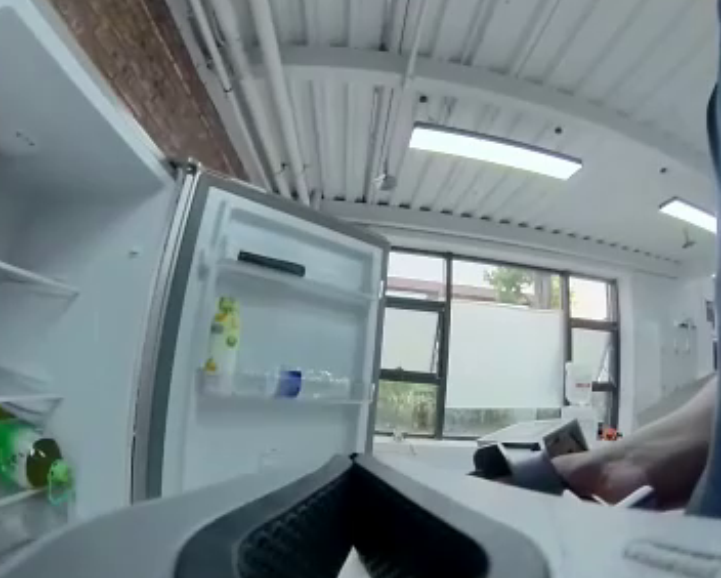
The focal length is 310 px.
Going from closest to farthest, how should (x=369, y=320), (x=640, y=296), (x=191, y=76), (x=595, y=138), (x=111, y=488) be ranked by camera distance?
(x=111, y=488)
(x=369, y=320)
(x=191, y=76)
(x=595, y=138)
(x=640, y=296)

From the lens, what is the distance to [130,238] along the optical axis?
499 millimetres

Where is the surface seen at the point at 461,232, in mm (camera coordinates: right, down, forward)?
(1062, -600, 3145)

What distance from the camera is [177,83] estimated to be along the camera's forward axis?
48.65 inches

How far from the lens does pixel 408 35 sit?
1.46m

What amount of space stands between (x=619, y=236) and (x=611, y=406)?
2060mm

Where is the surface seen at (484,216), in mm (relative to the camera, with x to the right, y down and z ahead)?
(1328, -793, 3165)

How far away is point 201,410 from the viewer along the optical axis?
18.48 inches

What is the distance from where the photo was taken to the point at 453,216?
318.5 centimetres

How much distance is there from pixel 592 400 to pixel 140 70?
469.1cm

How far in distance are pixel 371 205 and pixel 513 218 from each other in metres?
1.53

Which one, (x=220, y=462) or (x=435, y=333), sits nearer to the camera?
(x=220, y=462)

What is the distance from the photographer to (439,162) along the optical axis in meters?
2.47

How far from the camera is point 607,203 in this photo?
2555 millimetres

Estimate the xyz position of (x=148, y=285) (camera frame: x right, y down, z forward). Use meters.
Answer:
(-0.374, -0.009, 0.485)

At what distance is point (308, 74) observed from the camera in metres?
1.60

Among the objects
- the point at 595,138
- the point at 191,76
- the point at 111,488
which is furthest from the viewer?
the point at 595,138

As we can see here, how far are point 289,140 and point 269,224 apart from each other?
1.57m

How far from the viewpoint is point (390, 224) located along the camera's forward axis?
3134mm

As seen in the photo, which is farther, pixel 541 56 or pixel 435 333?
pixel 435 333

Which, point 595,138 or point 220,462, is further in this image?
point 595,138

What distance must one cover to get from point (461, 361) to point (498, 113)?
2276mm

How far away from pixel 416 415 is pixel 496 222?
7.262 ft
